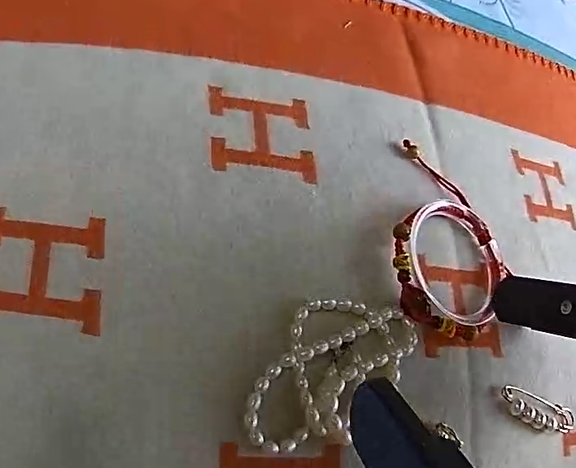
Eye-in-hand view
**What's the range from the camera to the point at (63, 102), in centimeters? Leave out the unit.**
18.8

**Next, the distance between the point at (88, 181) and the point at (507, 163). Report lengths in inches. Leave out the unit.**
8.6

